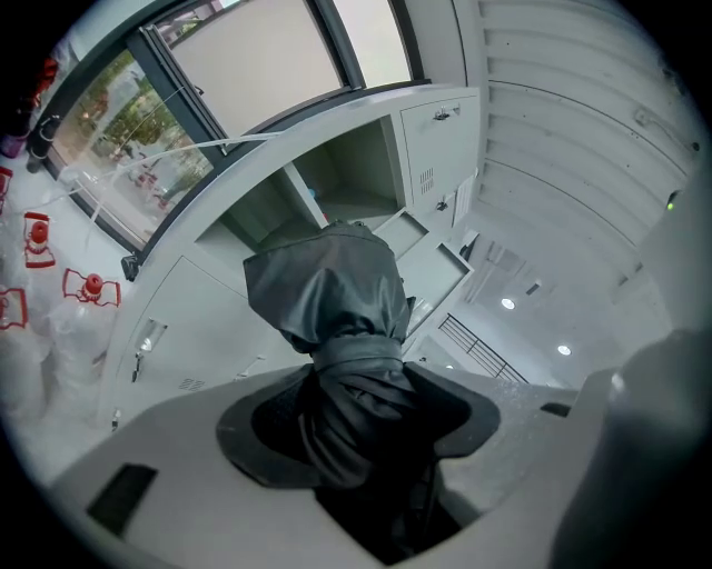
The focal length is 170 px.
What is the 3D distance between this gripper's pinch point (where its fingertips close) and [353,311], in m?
0.041

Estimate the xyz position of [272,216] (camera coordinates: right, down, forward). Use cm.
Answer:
(-34.4, -27.2, 61.0)

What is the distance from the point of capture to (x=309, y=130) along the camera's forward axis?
0.662 ft

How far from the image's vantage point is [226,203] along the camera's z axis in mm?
198

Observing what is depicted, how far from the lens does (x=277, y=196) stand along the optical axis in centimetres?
57.5

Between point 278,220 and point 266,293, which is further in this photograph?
point 278,220

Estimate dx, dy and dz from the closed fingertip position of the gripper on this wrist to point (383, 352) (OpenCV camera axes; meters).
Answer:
(0.008, -0.011, -0.013)

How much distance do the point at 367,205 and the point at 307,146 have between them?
0.342 m

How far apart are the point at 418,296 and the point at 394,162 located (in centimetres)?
32.9

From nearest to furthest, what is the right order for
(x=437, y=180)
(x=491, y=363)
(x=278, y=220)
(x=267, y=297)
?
1. (x=267, y=297)
2. (x=437, y=180)
3. (x=278, y=220)
4. (x=491, y=363)

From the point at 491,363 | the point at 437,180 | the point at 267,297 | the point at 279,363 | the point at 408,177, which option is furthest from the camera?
the point at 491,363

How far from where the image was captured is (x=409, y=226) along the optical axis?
44.3cm

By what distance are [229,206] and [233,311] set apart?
0.718 feet

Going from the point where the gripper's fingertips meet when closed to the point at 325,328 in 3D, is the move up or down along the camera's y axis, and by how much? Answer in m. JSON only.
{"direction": "up", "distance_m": 0.026}

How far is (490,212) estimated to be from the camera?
1513 mm

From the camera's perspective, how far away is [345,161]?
0.530 meters

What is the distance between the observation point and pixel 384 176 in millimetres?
429

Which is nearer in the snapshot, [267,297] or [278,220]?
[267,297]

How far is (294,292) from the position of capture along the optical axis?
3.79 inches

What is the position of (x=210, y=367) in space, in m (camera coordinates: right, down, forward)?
(-0.396, 0.229, 0.341)

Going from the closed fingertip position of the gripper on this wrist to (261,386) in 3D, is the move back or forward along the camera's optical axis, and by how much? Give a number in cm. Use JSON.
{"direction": "back", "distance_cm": 4.0}

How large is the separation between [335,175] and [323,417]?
80.5cm

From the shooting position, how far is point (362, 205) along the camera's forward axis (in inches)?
21.45

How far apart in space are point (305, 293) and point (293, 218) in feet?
2.188

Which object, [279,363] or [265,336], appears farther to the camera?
[279,363]

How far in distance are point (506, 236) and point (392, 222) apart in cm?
185.5

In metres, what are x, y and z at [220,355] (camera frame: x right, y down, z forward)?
(-0.354, 0.187, 0.346)
